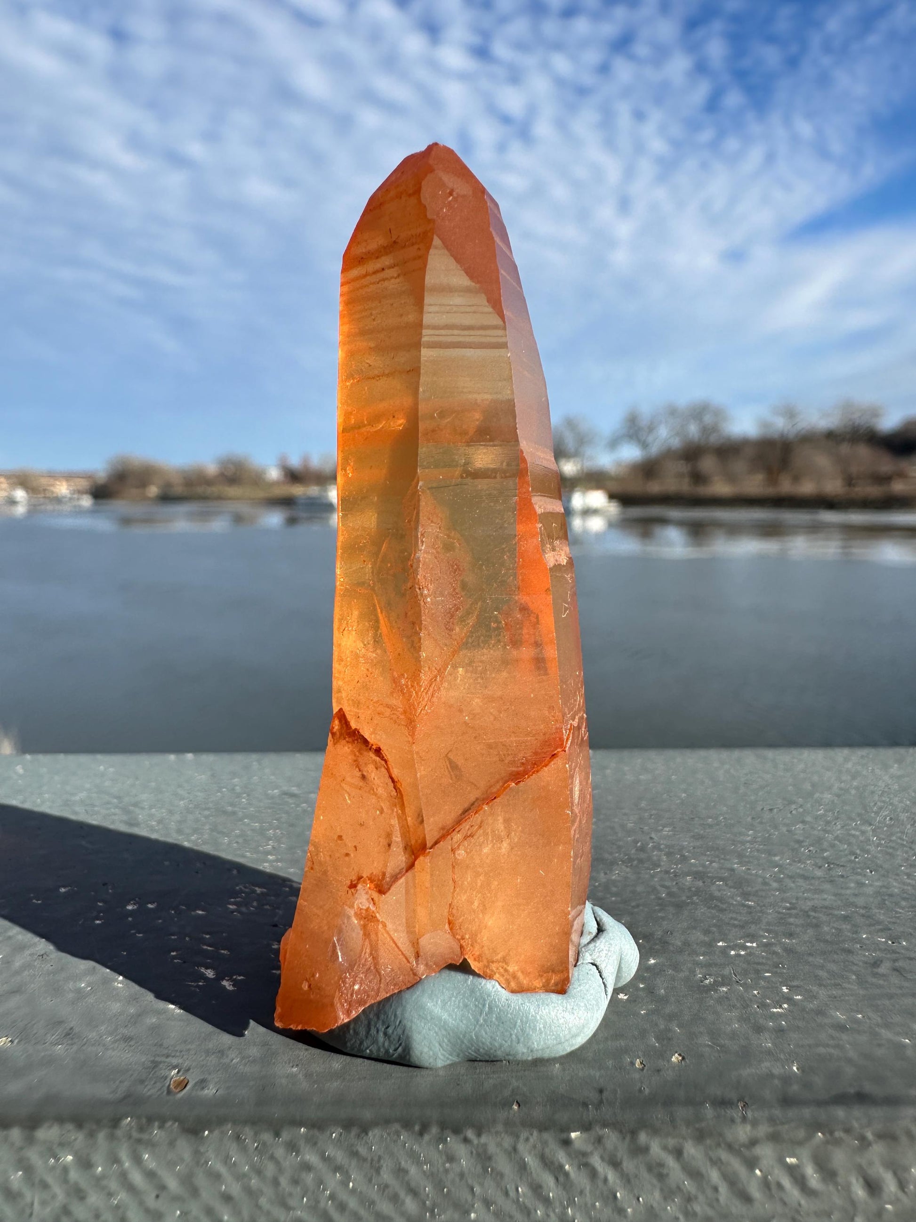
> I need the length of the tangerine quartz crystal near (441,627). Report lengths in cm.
About 6.8 centimeters.
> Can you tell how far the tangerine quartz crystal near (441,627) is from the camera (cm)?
About 8.2 centimeters.
